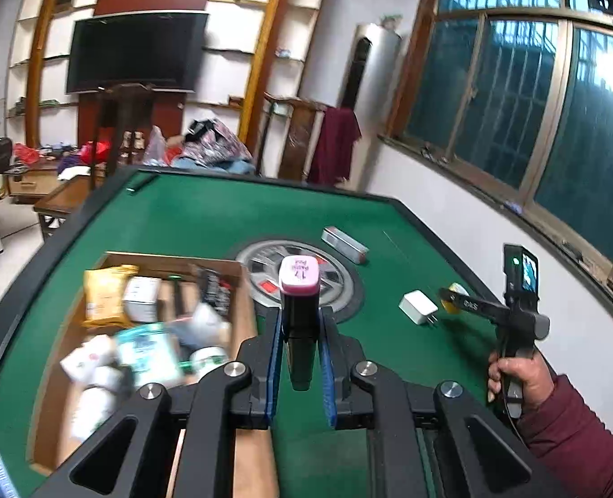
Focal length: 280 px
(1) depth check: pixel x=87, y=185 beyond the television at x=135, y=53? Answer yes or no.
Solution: No
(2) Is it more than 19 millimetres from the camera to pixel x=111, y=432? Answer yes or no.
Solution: Yes
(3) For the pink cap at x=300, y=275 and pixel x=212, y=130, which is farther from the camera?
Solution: pixel x=212, y=130
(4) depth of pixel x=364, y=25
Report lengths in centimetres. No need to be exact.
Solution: 150
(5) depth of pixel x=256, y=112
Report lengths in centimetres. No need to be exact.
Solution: 200
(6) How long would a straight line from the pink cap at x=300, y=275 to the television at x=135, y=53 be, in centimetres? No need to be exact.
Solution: 238
